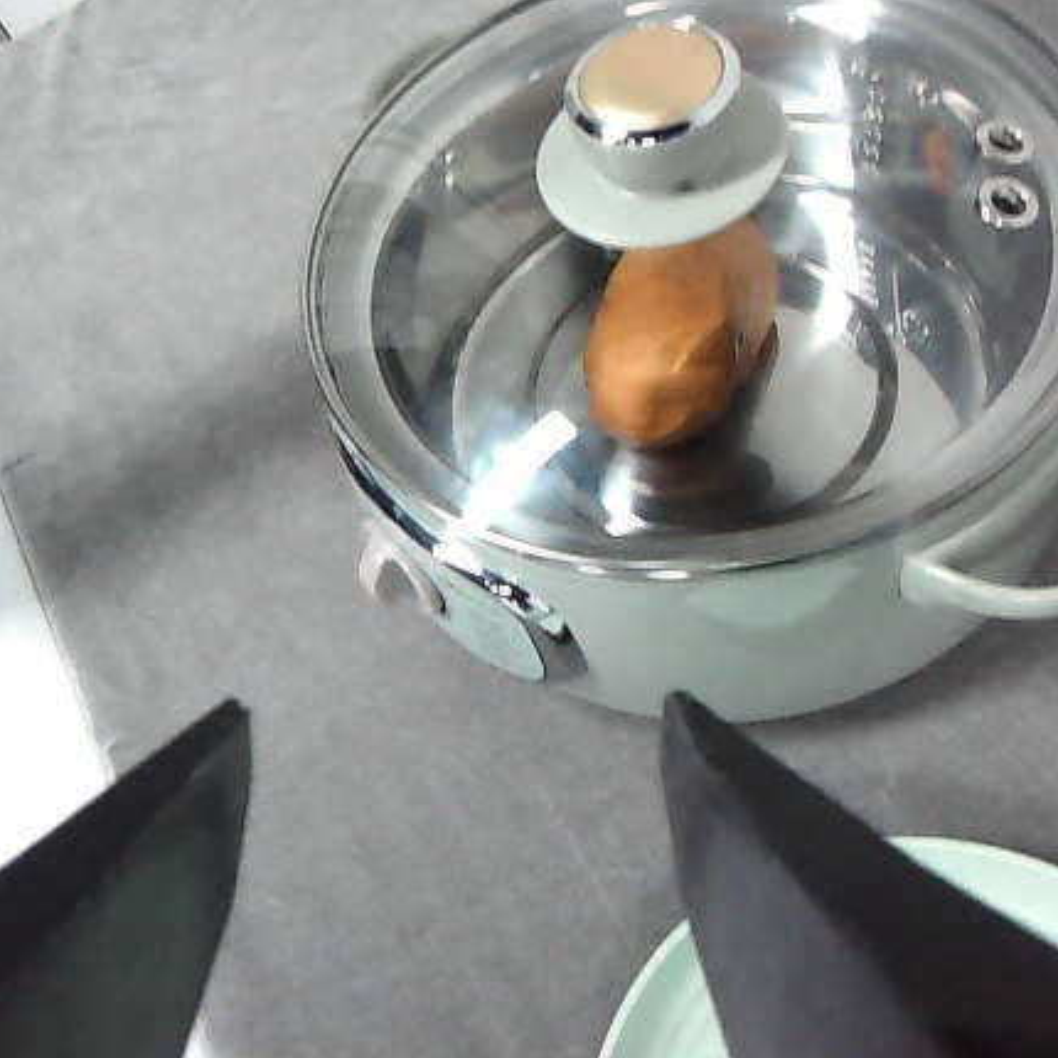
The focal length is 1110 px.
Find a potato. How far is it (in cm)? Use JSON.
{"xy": [685, 321], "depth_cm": 36.1}
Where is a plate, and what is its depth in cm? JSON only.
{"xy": [663, 1022], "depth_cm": 34.0}
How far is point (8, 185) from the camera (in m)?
0.657
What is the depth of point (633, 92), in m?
0.292
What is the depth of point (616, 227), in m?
0.307
